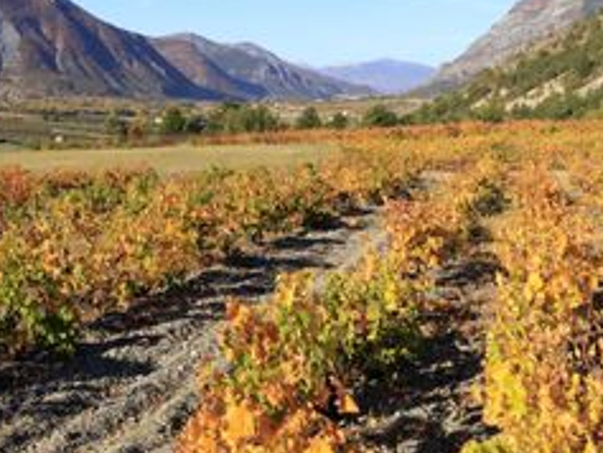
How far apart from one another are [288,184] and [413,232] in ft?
35.8

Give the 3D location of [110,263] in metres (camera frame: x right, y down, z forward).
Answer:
(-4.03, 0.79, 18.36)

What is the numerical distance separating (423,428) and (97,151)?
222 ft

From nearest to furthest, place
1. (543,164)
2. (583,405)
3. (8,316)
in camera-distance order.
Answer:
(583,405)
(8,316)
(543,164)

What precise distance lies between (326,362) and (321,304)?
148 centimetres

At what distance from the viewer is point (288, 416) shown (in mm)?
9258

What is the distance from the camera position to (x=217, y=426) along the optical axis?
8724 millimetres

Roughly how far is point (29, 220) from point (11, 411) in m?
15.4

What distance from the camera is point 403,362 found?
14.7m

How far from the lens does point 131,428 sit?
12.5 m

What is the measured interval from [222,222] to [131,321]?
633 cm

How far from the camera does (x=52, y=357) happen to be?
1524 cm

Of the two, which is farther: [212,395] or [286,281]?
[286,281]

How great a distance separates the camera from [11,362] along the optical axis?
14.8 metres

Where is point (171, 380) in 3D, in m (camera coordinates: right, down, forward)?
(-2.13, 2.47, 14.41)

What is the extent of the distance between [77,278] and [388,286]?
6.04m

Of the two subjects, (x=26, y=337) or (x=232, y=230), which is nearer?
(x=26, y=337)

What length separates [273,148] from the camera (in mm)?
69767

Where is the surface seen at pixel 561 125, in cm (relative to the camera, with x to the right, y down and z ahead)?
(1806, -734, 6632)

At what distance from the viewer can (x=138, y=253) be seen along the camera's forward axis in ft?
60.6

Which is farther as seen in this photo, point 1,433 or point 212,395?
point 1,433

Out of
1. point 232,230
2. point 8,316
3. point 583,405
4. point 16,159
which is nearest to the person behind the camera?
point 583,405

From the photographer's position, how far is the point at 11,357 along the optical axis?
14.9 m
